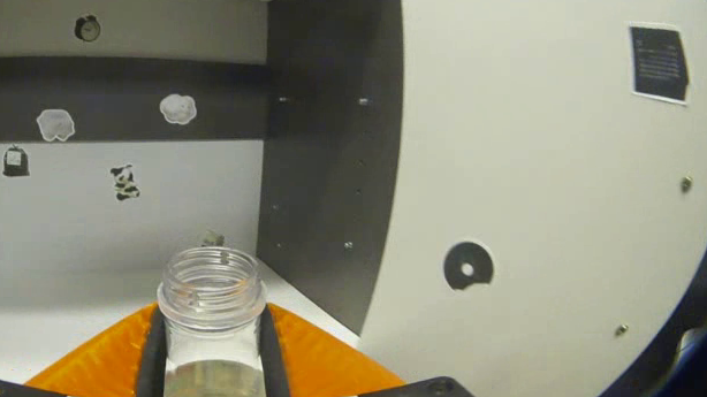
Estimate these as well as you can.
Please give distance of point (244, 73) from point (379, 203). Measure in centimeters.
Roughly 27.1 cm.
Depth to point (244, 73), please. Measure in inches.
Approximately 17.2 in.
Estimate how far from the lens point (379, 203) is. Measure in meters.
I'd say 0.327 m.
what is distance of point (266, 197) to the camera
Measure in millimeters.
About 493 mm.
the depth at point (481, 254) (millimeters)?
Its depth is about 240 mm.
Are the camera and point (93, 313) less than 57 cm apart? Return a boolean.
True
